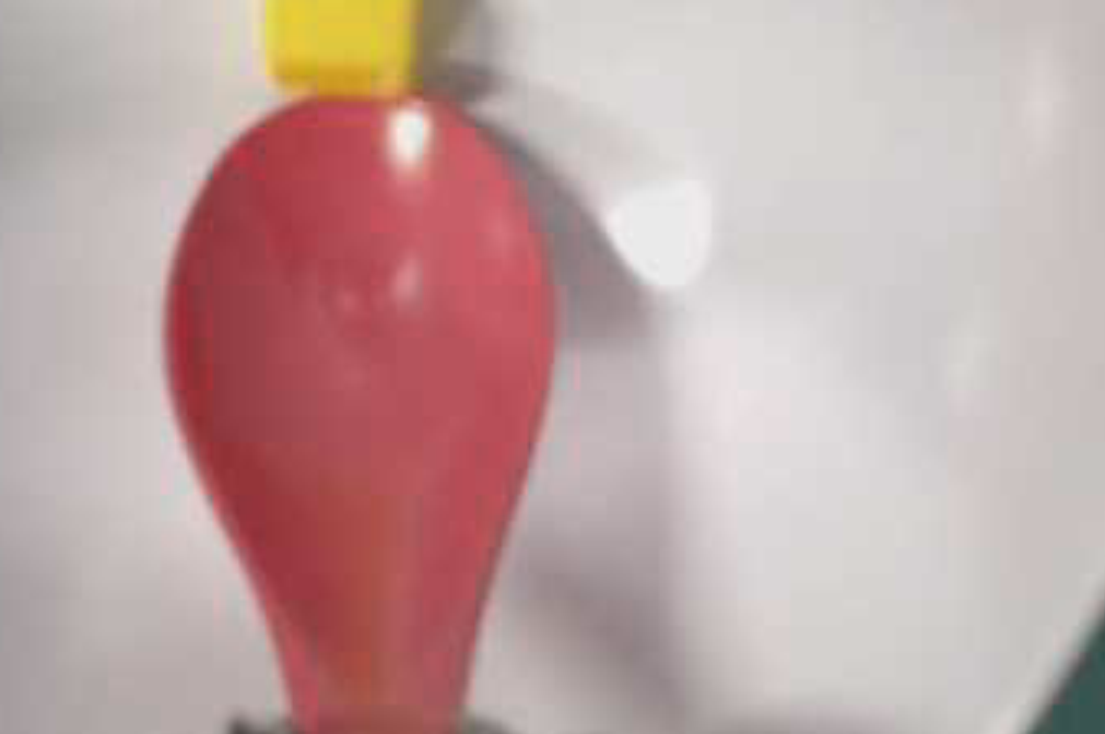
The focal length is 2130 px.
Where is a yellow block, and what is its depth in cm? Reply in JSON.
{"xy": [349, 14], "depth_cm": 21.9}
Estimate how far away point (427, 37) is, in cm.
23.6
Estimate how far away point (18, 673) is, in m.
0.232
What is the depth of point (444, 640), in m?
0.173
